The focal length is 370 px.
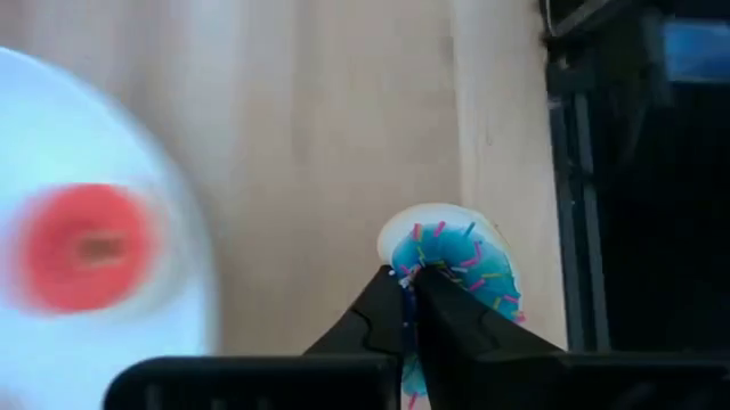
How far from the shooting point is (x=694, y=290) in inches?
6.86

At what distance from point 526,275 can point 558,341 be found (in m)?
0.033

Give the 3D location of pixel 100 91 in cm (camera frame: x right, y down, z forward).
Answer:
(-10.9, -4.8, 14.9)

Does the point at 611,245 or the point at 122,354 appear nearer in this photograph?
the point at 122,354

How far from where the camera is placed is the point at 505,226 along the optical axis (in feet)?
0.549

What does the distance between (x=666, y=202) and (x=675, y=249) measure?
2.3cm

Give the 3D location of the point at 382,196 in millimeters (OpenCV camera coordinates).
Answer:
(6, -5, 161)

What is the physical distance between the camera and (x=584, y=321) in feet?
0.548

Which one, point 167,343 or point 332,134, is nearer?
point 167,343

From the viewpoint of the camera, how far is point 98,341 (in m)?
0.133

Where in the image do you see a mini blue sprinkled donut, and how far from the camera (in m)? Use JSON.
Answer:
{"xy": [456, 268], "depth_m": 0.103}

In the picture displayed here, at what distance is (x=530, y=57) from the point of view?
0.581 ft

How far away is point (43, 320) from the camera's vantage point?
0.130 meters

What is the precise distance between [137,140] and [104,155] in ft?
0.041

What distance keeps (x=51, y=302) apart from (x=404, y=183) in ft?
0.452

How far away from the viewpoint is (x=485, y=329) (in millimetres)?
66

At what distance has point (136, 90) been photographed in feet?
0.501
